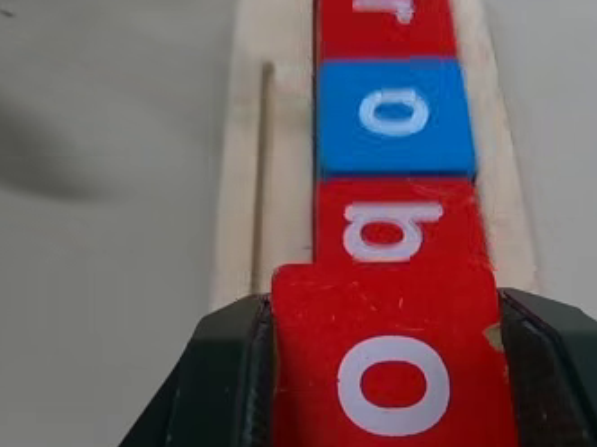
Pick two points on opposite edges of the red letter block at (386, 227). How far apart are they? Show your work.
Actual size ≈ 3.1 cm
Edge pixels: (315, 227), (481, 227)
Apparent size = 481 - 315 = 166 px
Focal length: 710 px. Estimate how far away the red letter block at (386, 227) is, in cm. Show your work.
Depth = focal length * actual size / apparent size = 710 * 3.1 / 166 = 13.3 cm
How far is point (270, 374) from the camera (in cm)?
8.7
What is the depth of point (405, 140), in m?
0.143
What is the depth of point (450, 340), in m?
0.091
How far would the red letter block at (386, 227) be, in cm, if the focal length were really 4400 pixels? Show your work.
Depth = focal length * actual size / apparent size = 4400 * 3.1 / 166 = 82.2 cm
